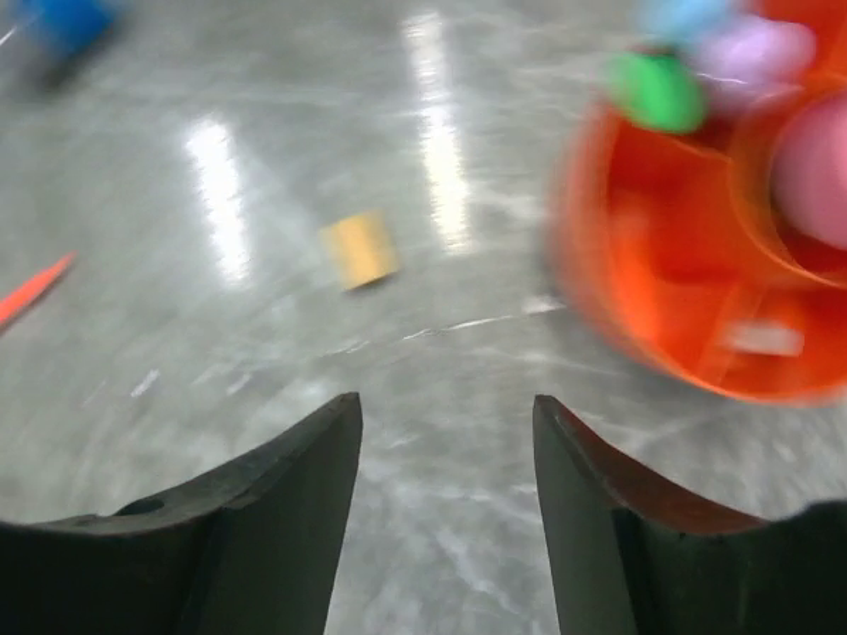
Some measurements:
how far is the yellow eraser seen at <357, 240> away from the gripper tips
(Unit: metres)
Roughly 0.145 metres.
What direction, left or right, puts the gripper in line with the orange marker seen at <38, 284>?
The orange marker seen at <38, 284>? left.
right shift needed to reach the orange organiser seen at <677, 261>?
yes
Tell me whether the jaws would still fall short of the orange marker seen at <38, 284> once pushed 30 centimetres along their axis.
no
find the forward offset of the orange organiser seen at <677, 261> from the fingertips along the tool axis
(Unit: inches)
3.7 inches or so.
